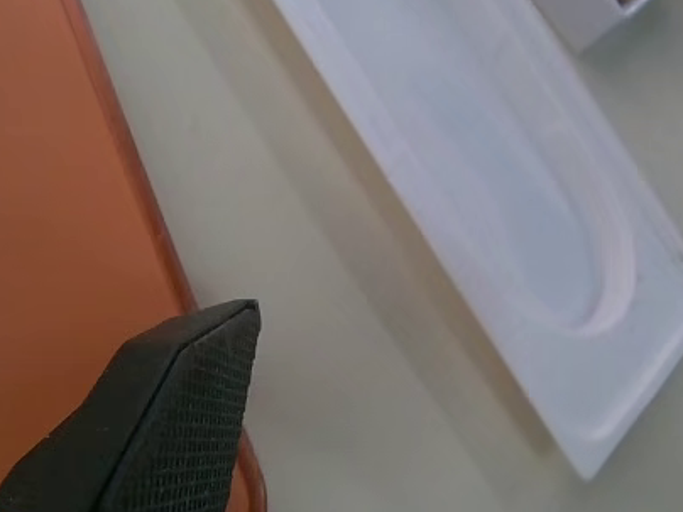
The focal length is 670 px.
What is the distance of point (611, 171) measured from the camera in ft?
0.67

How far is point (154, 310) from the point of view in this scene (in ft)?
0.36

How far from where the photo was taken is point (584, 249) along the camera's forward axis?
0.627 feet

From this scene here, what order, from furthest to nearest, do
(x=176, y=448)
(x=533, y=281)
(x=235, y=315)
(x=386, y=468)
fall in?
(x=533, y=281) > (x=386, y=468) > (x=235, y=315) > (x=176, y=448)

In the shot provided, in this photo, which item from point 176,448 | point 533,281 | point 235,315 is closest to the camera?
point 176,448

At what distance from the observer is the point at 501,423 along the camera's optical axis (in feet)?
0.50

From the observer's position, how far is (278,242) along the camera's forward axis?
141 mm

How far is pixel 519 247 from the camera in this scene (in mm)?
176

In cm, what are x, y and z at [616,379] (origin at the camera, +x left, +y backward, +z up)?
(-7.1, -16.6, -3.2)

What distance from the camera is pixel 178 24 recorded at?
5.89 inches

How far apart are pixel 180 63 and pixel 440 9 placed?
86 millimetres

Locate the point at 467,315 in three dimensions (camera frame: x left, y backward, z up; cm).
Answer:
(-3.0, -15.8, -1.4)

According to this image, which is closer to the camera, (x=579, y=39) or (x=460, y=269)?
(x=460, y=269)

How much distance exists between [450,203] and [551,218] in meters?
0.04

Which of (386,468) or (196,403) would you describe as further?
(386,468)

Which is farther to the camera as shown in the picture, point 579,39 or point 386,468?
point 579,39

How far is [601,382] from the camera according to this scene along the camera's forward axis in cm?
16.2

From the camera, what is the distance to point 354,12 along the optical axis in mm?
176

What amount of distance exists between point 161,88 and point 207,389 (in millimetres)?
80

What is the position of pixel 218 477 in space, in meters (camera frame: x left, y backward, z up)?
(0.015, -0.086, -0.028)

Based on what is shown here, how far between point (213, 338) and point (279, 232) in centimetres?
5.7

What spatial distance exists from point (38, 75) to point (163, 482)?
7.8 centimetres
